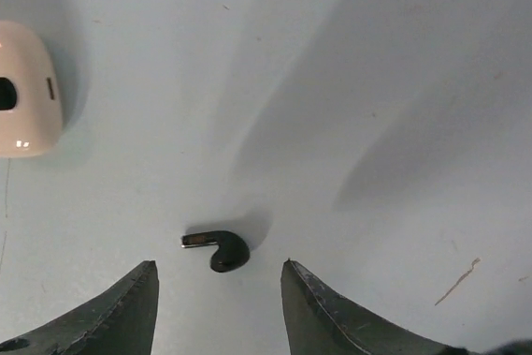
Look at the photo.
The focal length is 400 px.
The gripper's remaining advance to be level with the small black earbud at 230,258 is 0.6 inches.
